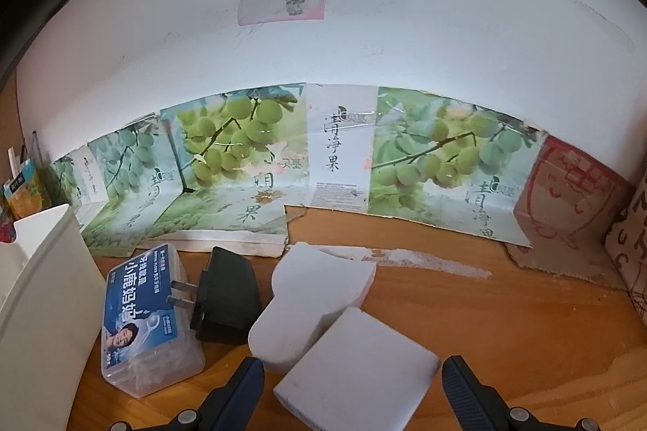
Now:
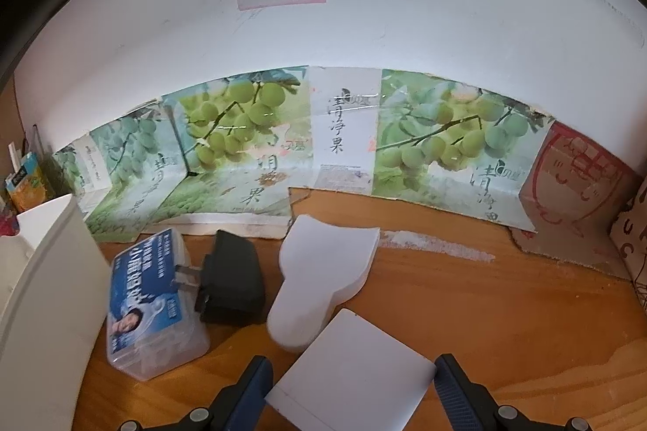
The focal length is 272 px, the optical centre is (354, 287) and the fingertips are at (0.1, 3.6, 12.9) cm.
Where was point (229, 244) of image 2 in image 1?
[225, 261]
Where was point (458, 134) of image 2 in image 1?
[453, 151]
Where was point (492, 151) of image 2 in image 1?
[486, 167]
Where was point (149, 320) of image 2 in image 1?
[144, 336]
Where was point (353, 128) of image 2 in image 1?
[349, 146]
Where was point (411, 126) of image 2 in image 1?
[407, 144]
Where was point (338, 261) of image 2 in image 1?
[331, 282]
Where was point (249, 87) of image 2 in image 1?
[247, 103]
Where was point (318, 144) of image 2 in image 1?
[314, 162]
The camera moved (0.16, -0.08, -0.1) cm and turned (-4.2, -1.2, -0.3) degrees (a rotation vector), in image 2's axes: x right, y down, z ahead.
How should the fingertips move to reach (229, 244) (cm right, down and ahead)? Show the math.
In image 1: (225, 261)
Lens distortion: small
With the camera's turn undone = (225, 261) rotated by (4.2, 1.2, 0.3) degrees = (231, 240)
Shift in y = 240 - 244 = -4 px, too small to triangulate
Depth by eye ≈ 14.8 cm
Right of the camera ≈ -7.4 cm
Down from the camera ≈ -2.5 cm
Offset = (right, down, depth) - fingertips = (-7.4, -2.5, 14.8) - (0.1, 3.6, 12.9) = (-7.5, -6.1, 1.9) cm
Would closing now pinch that exact spot? no
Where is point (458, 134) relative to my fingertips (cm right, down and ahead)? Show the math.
In image 1: (453, 151)
Lens distortion: too large to triangulate
Depth by eye ≈ 19.6 cm
Right of the camera ≈ 9.1 cm
Down from the camera ≈ -13.3 cm
Offset = (right, down, depth) - fingertips = (9.1, -13.3, 19.6) - (0.1, 3.6, 12.9) = (9.0, -16.9, 6.7) cm
Would closing now pinch that exact spot? no
